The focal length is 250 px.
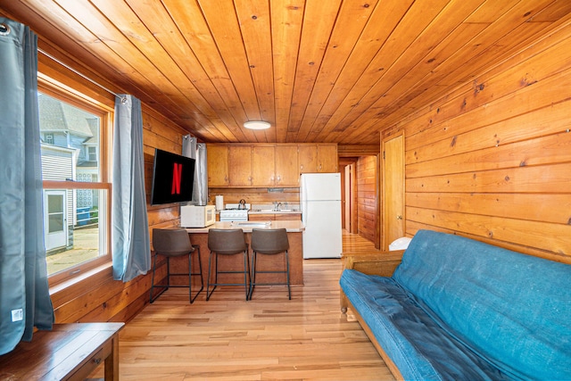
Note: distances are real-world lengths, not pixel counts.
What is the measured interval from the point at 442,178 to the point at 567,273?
4.75ft

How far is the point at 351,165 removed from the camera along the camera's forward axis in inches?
317

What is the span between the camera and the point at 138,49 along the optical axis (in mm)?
1758

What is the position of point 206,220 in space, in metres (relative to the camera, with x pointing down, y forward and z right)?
(0.43, 3.56, -1.11)

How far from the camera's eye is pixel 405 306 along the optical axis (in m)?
1.94

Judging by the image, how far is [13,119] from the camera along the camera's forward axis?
1325 mm

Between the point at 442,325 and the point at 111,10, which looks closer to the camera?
the point at 111,10

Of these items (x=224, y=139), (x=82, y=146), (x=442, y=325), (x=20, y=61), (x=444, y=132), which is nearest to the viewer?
(x=20, y=61)

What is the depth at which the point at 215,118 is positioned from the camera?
3451 mm

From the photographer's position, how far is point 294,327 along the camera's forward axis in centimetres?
245

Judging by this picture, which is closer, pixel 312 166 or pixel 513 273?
pixel 513 273

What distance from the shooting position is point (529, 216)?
1731 millimetres

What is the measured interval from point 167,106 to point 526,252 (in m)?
3.60

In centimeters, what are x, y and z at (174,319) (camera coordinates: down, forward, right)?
(134, 262, -115)

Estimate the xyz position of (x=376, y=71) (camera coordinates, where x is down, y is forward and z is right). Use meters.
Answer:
(-0.99, 2.10, 0.76)

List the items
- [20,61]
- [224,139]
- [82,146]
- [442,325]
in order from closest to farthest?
[20,61] < [442,325] < [82,146] < [224,139]

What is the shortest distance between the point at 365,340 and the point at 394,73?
7.66 ft

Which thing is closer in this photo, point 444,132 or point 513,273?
point 513,273

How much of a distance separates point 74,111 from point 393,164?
12.3ft

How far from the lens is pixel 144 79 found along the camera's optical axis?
226cm

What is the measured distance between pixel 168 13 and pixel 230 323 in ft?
8.49

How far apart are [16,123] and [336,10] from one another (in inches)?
71.4

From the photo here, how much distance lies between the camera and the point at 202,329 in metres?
2.43
